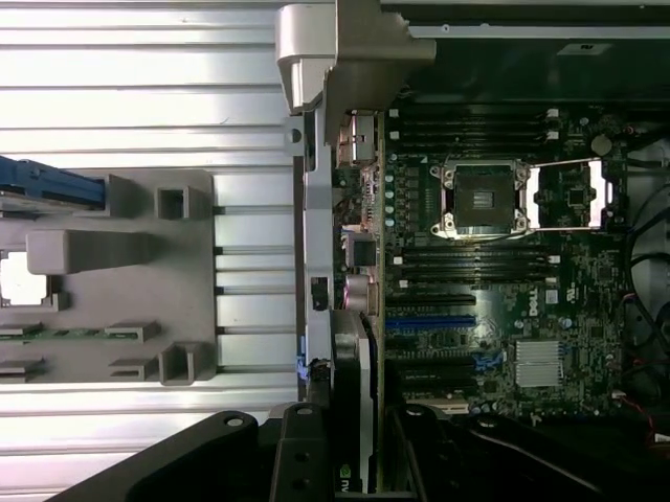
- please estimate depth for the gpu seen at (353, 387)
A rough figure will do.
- Roughly 125 millimeters.
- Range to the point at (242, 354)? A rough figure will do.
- Close to 413 millimeters.
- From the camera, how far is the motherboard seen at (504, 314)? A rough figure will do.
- About 398 millimeters.
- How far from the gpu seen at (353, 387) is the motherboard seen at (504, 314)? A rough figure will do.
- Roughly 316 millimeters in a straight line.
